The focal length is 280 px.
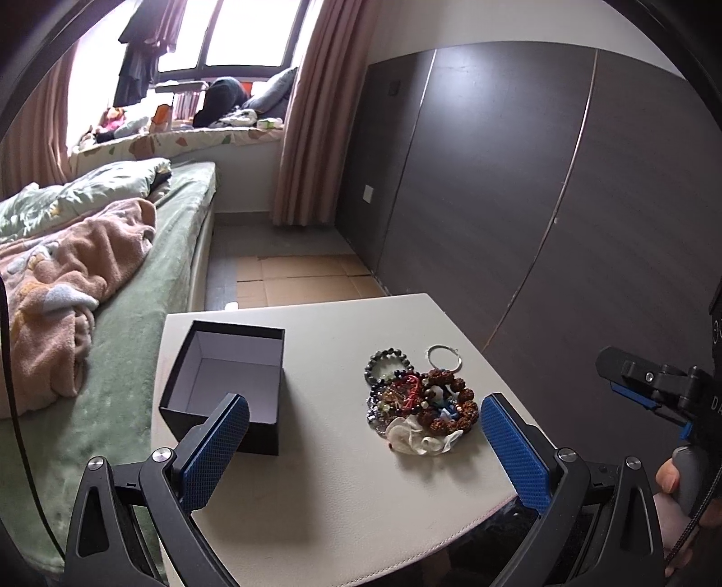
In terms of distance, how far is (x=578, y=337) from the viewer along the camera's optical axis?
1.663 feet

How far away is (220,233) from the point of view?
1.469 metres

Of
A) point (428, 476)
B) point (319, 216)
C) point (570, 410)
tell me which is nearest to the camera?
point (428, 476)

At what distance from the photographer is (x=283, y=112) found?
4.440ft

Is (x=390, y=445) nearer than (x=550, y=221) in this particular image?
Yes

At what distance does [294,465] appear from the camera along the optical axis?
0.713 feet

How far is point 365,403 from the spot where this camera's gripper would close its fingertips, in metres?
0.174

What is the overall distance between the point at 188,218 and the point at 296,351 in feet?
1.861

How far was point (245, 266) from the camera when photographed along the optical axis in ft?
4.116

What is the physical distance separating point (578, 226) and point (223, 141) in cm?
170.0

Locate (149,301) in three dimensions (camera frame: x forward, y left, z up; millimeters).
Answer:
(330, 323, 20)

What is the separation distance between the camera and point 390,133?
1128mm

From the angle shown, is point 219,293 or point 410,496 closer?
point 410,496

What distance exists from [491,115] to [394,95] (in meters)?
0.662

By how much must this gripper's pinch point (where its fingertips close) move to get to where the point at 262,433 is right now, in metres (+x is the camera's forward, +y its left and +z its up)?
(0.064, 0.078, -0.058)

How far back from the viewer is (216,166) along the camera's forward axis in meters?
1.295

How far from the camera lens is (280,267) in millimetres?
1312

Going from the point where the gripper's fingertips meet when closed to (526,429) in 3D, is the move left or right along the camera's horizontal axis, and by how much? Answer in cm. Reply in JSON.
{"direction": "right", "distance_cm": 5.5}

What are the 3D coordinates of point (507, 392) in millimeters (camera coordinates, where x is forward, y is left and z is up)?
(334, -197, -107)

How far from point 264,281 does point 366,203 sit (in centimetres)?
68.1

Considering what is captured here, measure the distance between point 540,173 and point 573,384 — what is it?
53.3 cm

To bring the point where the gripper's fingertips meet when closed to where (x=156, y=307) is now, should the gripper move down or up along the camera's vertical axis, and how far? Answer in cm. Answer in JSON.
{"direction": "up", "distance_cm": 4.5}

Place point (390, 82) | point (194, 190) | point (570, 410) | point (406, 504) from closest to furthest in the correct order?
point (406, 504), point (570, 410), point (194, 190), point (390, 82)

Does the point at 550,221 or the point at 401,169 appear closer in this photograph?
the point at 550,221

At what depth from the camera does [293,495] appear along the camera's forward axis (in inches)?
7.66

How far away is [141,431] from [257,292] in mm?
979

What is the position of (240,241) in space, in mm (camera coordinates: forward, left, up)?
(1438, 701, 415)
